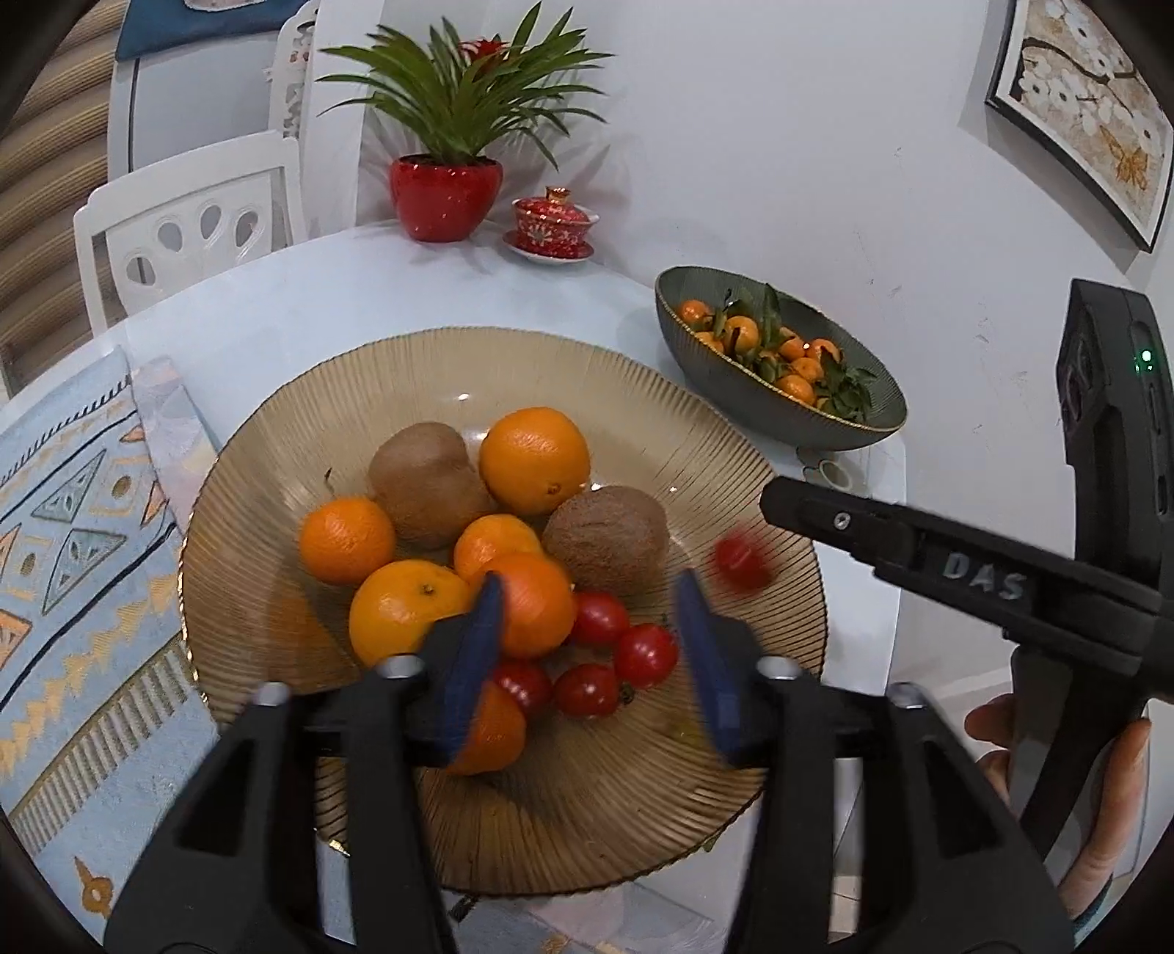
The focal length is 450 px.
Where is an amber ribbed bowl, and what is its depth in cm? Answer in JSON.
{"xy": [601, 803], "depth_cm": 13.7}
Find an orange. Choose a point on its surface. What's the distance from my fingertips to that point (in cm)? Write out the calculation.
Where the fingertips would meet: at (585, 588), depth ~ 13.1 cm
Orange: at (536, 459), depth ~ 21.8 cm
Forward = object depth - fingertip depth = 21.8 - 13.1 = 8.7 cm
Right of the fingertips ~ -2.4 cm
Down from the fingertips ~ -4.0 cm
Total distance = sqrt(forward**2 + right**2 + down**2) = sqrt(8.7**2 + (-2.4)**2 + (-4.0)**2) = 9.9 cm
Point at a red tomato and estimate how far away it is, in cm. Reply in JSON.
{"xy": [585, 690], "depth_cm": 16.5}
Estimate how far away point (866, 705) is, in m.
0.064
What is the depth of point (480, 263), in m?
0.503
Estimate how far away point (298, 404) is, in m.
0.188
